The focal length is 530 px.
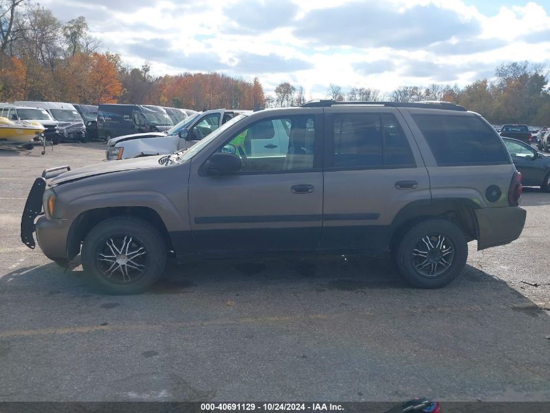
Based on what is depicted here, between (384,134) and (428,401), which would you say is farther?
(384,134)

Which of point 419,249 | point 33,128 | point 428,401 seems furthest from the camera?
point 33,128

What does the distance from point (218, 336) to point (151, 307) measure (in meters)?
0.97

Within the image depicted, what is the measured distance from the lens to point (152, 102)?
72.7 m

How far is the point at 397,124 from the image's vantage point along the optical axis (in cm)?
566

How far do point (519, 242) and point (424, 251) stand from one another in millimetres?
3057

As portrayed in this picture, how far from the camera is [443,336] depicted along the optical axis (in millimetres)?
4495

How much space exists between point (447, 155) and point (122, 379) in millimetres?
3954

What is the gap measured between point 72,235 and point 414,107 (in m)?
3.91

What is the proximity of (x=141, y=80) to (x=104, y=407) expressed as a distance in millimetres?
70315

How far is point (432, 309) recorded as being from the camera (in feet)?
16.9

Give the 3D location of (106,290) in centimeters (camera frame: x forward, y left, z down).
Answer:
(538, 173, 86)

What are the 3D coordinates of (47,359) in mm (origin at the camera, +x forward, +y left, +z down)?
(3978, 1720, 1155)

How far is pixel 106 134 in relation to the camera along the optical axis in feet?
90.2

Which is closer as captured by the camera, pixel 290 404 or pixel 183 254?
pixel 290 404

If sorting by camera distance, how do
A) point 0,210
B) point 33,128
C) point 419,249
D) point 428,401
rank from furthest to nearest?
1. point 33,128
2. point 0,210
3. point 419,249
4. point 428,401

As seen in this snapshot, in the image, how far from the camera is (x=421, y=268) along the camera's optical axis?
5.70 meters

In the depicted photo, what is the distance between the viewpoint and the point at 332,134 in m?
5.51

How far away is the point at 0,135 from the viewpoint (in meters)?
21.3

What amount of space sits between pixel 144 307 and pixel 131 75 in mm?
69219

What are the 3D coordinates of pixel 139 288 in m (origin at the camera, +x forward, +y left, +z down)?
(5.36, 1.39, 0.83)

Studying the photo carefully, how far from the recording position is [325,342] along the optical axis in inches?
170

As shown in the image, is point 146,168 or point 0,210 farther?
point 0,210
